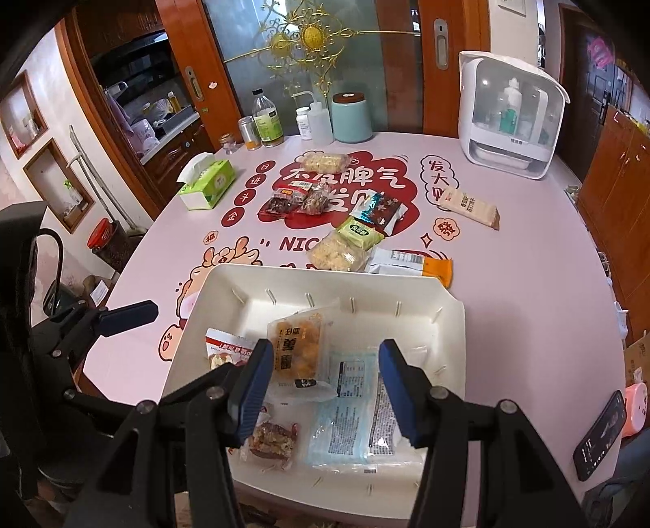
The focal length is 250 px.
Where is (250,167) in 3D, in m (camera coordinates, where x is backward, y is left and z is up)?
(-0.635, 0.214, 0.320)

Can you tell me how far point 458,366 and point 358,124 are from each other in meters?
0.62

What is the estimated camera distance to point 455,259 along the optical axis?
0.36 m

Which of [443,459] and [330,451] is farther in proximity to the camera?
[330,451]

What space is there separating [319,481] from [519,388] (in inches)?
11.04

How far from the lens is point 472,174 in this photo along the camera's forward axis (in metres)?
0.47

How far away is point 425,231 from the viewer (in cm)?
40.1

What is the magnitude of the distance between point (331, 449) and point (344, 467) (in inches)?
1.44

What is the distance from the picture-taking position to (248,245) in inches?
17.79

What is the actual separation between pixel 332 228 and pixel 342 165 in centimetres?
19.1

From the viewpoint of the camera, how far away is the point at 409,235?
0.40 m

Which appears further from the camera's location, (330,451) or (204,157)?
(204,157)

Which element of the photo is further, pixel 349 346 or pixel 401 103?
pixel 401 103

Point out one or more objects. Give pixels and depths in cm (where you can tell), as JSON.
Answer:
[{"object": "clear packet", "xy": [353, 422]}, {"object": "bin", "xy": [454, 325], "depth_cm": 24.0}]

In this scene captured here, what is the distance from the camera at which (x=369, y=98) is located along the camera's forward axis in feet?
1.99

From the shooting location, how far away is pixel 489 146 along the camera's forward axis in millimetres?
431

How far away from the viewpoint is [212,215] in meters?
0.54

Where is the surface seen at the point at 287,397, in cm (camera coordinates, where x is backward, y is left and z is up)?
(-24.5, 4.2, -12.8)
